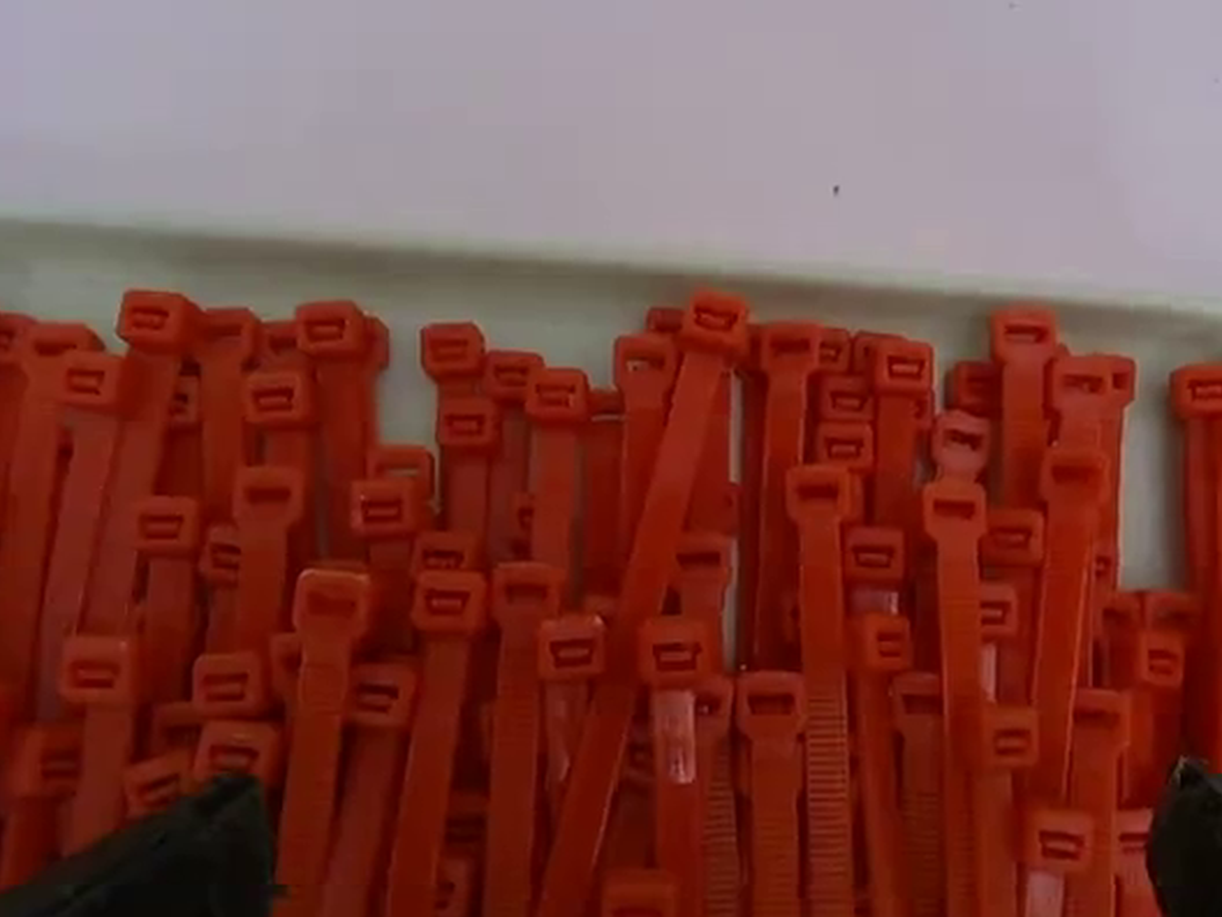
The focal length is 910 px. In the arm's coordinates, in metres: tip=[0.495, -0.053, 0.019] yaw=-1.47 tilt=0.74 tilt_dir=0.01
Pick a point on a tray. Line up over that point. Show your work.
Tray: at (644, 272)
Going straight down, the gripper lands at: (699, 801)
Offset right in the picture: about -0.008 m
Offset up in the picture: about 0.079 m
Picture right, in the arm's axes = (cos(yaw), sin(yaw)) = (cos(-1.47), sin(-1.47)) = (0.101, -0.995)
Picture up, in the arm's axes = (-sin(yaw), cos(yaw)) = (0.995, 0.101)
Move = offset right * picture right + offset up * picture up = -0.008 * (0.101, -0.995) + 0.079 * (0.995, 0.101) = (0.078, 0.016) m
Goal = tip + move = (0.495, -0.053) + (0.078, 0.016) = (0.573, -0.037) m
Distance to move = sqrt(0.078^2 + 0.016^2) = 0.080 m
Lined up before the move (within 0.02 m)? 0.080 >= 0.02, so no
